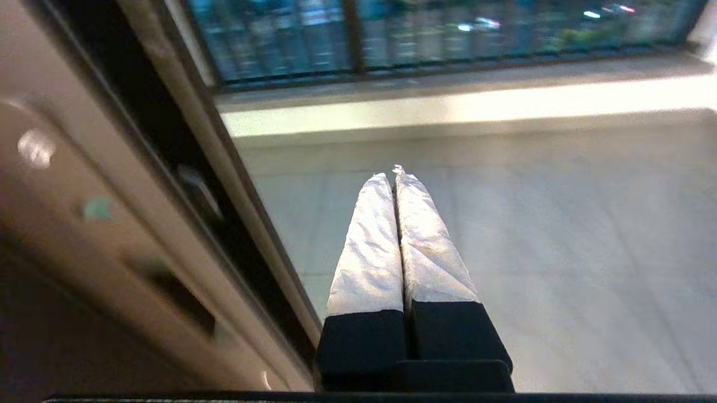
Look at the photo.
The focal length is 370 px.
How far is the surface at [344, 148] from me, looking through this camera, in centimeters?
Roughly 185.2 centimeters.
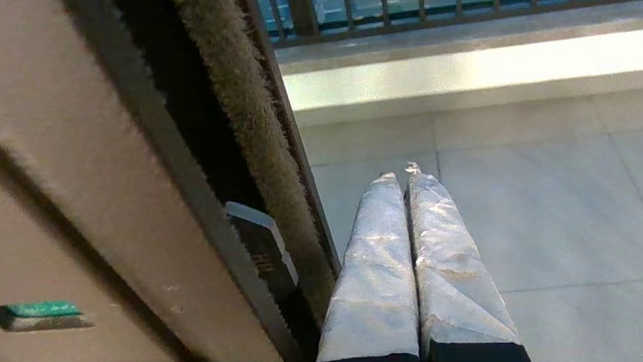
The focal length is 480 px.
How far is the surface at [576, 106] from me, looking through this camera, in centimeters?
Roughly 166.0 centimeters.
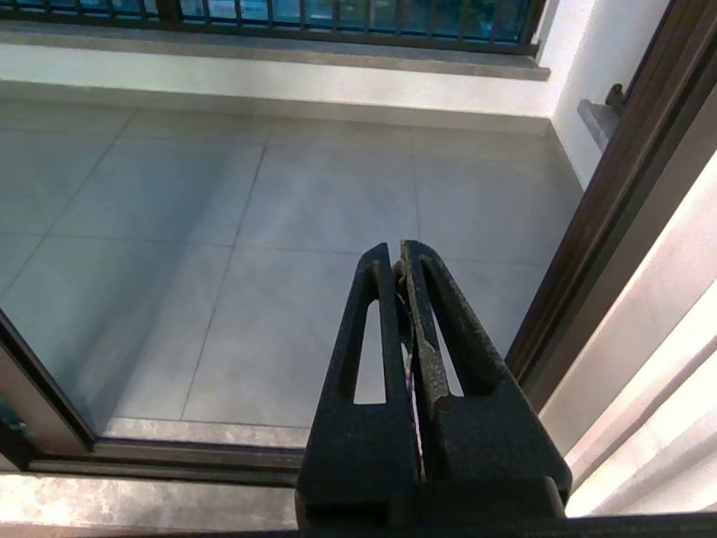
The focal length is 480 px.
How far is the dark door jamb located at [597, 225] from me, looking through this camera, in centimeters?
Roughly 53.7 centimeters.
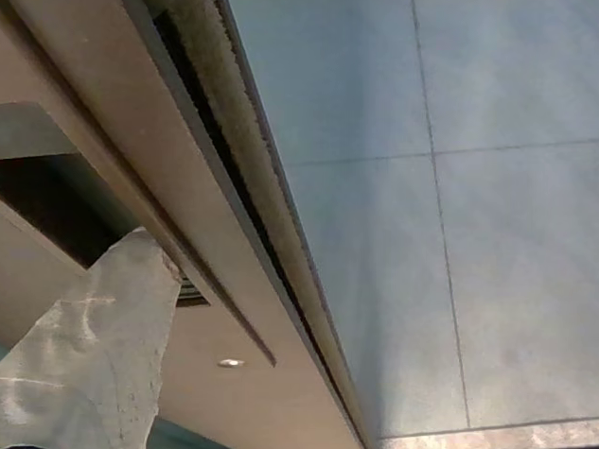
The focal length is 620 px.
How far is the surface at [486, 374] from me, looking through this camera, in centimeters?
Roughly 111.0 centimeters.
